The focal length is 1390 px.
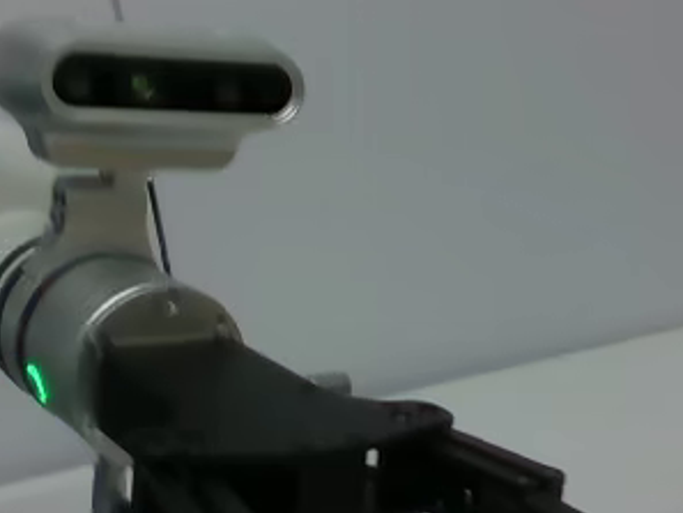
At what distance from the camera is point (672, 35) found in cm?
89.7

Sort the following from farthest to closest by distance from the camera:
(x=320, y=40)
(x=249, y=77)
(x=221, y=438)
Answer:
(x=320, y=40), (x=249, y=77), (x=221, y=438)

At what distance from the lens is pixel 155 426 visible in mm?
369

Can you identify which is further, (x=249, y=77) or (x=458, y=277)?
(x=458, y=277)

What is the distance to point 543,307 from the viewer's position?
90.5 centimetres

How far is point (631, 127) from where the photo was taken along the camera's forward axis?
900 millimetres

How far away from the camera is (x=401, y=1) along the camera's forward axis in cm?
86.0

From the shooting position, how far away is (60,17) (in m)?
0.82

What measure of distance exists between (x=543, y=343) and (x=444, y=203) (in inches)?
4.54

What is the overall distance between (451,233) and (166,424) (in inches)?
20.99

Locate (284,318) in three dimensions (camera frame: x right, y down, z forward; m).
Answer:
(-0.036, 0.039, 0.873)

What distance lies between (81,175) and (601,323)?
53.1 centimetres

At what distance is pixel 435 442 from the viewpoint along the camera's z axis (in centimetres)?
37.6

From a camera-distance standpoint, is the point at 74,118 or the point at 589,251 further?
the point at 589,251

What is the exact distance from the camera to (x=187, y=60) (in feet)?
1.35

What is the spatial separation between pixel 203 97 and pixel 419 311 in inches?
19.14

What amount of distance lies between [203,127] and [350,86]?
44.8 centimetres

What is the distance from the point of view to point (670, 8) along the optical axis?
89.5cm

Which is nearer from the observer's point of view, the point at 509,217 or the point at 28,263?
the point at 28,263

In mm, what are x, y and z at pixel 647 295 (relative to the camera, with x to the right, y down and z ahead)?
(202, 26, 917)

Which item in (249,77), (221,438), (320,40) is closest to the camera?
(221,438)

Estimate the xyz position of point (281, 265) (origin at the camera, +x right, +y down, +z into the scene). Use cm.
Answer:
(-3.7, 0.6, 86.8)

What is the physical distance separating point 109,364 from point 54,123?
72 millimetres
